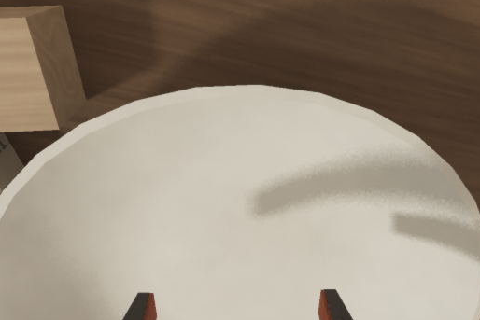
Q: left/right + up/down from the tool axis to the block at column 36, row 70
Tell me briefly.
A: Just 2.1 inches left and 2.9 inches up.
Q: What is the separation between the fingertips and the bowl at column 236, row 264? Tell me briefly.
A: approx 1.7 inches
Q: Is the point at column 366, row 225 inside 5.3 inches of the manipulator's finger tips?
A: yes
